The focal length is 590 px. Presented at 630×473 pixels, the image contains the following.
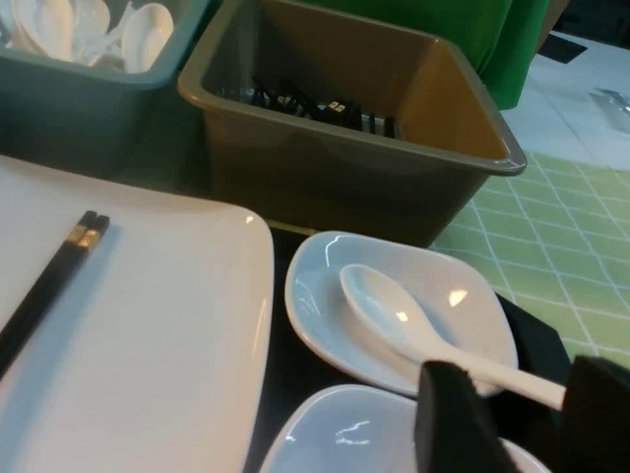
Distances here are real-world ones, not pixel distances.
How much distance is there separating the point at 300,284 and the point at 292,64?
12.39 inches

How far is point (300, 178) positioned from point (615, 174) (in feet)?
1.23

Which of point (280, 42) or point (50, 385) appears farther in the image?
point (280, 42)

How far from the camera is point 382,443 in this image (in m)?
0.25

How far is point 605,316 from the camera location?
0.39 meters

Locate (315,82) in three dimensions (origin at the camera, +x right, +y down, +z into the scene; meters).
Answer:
(0.001, -0.150, 0.582)

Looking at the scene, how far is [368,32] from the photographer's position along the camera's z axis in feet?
1.82

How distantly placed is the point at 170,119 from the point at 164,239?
0.18 metres

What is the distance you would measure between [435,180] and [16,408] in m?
0.25

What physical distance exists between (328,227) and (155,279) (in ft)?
0.42

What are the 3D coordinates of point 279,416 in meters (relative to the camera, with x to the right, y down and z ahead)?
(-0.016, 0.082, 0.268)

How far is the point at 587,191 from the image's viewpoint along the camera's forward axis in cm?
55.0

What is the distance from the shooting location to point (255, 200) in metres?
0.39

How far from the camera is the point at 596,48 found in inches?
40.94

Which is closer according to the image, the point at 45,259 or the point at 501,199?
the point at 45,259

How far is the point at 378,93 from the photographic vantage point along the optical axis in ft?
1.92

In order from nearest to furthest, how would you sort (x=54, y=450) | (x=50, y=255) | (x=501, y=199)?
1. (x=54, y=450)
2. (x=50, y=255)
3. (x=501, y=199)

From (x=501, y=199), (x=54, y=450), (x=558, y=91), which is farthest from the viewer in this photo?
(x=558, y=91)

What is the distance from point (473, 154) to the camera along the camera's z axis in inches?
16.02

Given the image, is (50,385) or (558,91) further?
(558,91)

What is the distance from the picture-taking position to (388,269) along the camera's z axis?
353mm

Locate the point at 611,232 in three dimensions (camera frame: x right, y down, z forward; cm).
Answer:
(24.0, -0.3, 49.0)

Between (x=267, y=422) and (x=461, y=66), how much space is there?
0.35 meters
